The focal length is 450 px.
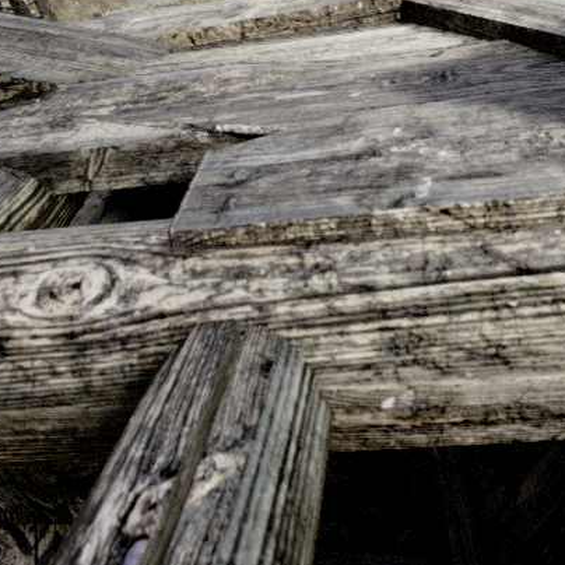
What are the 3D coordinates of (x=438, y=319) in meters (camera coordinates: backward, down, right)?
(-0.67, 0.05, 0.24)

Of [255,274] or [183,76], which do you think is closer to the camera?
[255,274]

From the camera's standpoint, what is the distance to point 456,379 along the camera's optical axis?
674 millimetres

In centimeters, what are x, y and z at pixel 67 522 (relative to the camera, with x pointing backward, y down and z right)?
(-149, 70, -63)

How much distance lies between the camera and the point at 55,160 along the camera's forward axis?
1.28m

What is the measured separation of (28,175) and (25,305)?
27.3 inches

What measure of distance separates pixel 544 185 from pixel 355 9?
153 centimetres

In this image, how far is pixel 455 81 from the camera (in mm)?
1161

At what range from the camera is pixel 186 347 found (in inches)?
27.3

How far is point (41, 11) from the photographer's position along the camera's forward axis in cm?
1299

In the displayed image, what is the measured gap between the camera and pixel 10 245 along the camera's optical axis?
0.87 m

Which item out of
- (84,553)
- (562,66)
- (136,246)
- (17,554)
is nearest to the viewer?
(84,553)

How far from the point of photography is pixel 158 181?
1.29 m

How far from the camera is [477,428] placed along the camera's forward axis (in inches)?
29.2

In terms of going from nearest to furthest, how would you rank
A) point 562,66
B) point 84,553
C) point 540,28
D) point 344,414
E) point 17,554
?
point 84,553
point 344,414
point 562,66
point 540,28
point 17,554

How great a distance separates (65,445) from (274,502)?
46cm

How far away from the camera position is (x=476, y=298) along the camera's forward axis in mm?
660

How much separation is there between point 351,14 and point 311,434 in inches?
72.1

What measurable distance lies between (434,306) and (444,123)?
0.47 metres

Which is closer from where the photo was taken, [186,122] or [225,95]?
[186,122]

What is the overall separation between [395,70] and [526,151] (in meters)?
0.69

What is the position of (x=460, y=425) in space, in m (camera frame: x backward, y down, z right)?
(-0.74, 0.23, 0.29)

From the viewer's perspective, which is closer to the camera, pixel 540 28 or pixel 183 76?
pixel 540 28
